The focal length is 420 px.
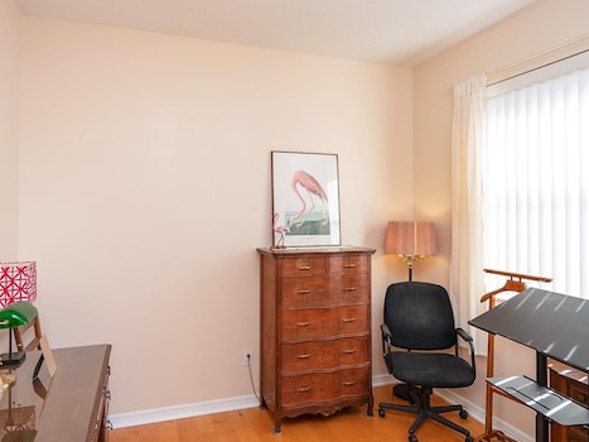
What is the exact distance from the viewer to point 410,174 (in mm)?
3969

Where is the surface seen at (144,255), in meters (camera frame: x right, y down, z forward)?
(-1.12, 0.26, 3.24)

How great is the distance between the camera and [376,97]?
3863 millimetres

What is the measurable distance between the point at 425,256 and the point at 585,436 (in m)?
1.89

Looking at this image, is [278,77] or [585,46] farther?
[278,77]

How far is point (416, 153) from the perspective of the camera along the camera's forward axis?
392 centimetres

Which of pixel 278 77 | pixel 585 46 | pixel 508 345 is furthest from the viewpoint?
pixel 278 77

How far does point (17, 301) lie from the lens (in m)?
2.20

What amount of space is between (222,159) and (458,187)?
1.90 metres

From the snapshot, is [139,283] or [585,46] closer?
[585,46]

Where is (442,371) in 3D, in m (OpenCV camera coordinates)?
(1.04, 1.05, 2.94)

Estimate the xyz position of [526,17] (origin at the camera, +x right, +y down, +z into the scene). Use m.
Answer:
(1.56, -1.37, 2.71)

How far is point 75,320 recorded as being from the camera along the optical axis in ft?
10.2

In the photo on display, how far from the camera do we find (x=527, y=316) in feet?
6.61

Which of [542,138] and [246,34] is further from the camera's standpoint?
[246,34]

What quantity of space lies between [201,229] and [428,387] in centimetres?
204

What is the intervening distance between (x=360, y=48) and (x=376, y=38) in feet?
0.77

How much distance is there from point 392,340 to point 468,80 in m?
2.16

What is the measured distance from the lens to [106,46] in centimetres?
312

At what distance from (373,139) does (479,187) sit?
1.14 m

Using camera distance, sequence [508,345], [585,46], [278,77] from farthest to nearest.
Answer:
[278,77] > [508,345] > [585,46]

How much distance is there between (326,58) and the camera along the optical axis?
3.68 metres

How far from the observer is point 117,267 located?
3.19 m
